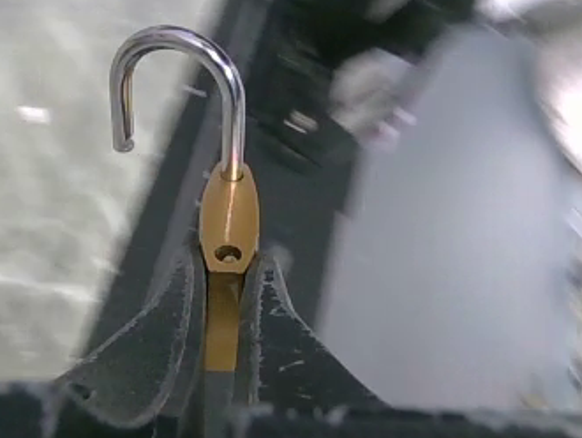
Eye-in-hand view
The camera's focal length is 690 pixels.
Under 110 cm from the camera, the spot at [387, 325]?
Yes.

how far between the spot at [341, 78] and the spot at [166, 242]
Report lengths in cm. A rough figure will do.
21 cm.

Which is the far one, the spot at [101, 172] or the spot at [334, 156]?
The spot at [334, 156].

depth of the spot at [166, 242]
Report lengths in cm. A rough figure will do.
39 cm.

The spot at [39, 64] is how far from the camera, in cm? A rough figure will do.
35 cm.

What's the as-the-crow-flies distance from the spot at [39, 64] to the spot at [101, 172], in cm? A rough figure will do.
7 cm.

